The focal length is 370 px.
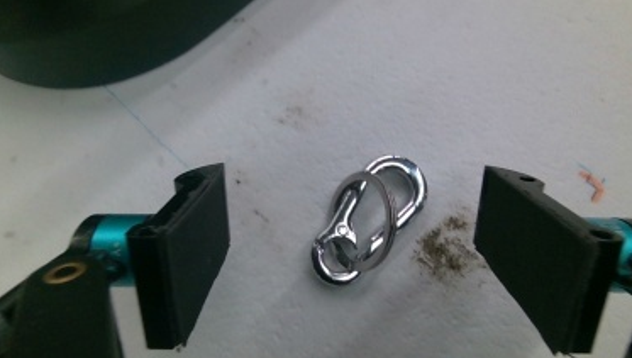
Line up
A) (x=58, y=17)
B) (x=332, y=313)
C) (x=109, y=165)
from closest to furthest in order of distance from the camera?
(x=332, y=313) < (x=109, y=165) < (x=58, y=17)

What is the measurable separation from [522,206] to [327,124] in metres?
0.077

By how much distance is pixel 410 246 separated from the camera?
0.401 feet

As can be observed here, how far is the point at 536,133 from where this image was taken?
0.133 metres

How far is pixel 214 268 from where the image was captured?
0.091 m

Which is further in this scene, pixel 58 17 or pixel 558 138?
pixel 58 17

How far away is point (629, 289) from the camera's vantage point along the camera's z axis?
6.7 cm

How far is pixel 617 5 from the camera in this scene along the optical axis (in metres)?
0.149

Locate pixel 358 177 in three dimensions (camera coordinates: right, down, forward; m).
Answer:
(0.014, -0.001, 0.121)

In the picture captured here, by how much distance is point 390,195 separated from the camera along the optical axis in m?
0.121

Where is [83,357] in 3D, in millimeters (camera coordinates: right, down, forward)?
(-29, 22, 46)

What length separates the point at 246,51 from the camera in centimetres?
15.4

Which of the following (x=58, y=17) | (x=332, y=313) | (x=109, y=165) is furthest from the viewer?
(x=58, y=17)

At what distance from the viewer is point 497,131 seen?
0.439ft

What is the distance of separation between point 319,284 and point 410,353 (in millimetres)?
34

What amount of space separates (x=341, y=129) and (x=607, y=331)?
0.328 feet

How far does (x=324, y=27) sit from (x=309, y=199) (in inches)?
2.99

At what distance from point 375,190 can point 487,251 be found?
0.146 ft

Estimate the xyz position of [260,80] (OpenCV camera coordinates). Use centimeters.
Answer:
(-2.3, -4.0, 14.8)

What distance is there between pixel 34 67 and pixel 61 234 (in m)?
0.065

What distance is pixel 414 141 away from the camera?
135 millimetres

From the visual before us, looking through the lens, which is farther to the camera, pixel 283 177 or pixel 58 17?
pixel 58 17

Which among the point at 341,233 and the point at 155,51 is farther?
the point at 155,51
